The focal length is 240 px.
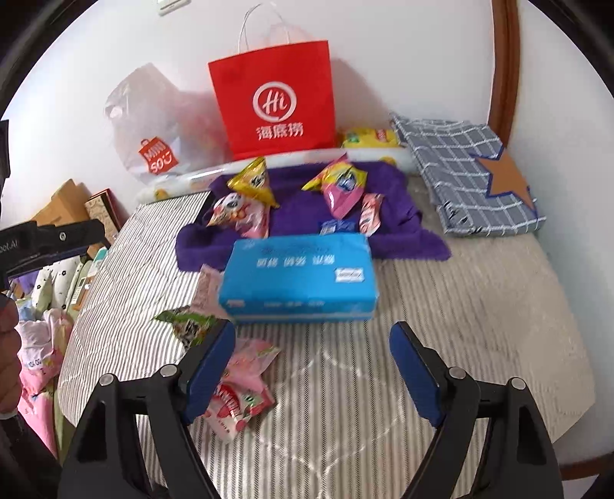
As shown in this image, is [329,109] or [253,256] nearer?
[253,256]

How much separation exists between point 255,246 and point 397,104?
501 mm

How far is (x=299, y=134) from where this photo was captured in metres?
0.429

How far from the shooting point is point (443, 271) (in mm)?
281

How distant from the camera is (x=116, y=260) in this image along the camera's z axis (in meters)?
0.368

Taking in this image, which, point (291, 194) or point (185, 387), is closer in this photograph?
point (185, 387)

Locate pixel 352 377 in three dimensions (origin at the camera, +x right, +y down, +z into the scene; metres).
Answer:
(0.041, 0.115, 0.213)

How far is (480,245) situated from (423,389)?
12.99 inches

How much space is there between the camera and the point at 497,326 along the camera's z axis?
219mm

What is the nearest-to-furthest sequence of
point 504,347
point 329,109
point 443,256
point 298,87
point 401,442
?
point 401,442 < point 504,347 < point 443,256 < point 298,87 < point 329,109

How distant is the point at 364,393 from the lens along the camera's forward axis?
0.201 metres

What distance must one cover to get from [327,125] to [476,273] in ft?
1.217

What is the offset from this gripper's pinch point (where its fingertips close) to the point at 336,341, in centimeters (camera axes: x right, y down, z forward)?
(2.5, 4.9, 11.1)

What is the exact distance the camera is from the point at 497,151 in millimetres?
360

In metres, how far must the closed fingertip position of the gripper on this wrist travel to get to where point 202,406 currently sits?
0.076

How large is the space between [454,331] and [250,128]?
49.6 cm

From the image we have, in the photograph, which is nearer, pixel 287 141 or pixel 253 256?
pixel 253 256

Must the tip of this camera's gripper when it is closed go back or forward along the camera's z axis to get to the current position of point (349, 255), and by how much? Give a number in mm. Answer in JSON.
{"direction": "forward", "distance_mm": 108}

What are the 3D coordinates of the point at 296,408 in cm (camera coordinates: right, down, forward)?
(-1.4, 14.3, 19.8)

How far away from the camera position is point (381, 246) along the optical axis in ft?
0.942

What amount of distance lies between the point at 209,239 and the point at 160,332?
0.163 m

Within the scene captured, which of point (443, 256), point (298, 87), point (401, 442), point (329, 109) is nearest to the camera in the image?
point (401, 442)

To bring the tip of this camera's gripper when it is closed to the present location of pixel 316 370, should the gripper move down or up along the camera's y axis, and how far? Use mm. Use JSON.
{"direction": "down", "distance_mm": 74}

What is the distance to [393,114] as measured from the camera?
40.5 centimetres

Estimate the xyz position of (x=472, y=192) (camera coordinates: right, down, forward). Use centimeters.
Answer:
(28.3, -12.0, 33.4)

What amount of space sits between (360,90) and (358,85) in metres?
0.012

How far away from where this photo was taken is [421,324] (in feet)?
0.790
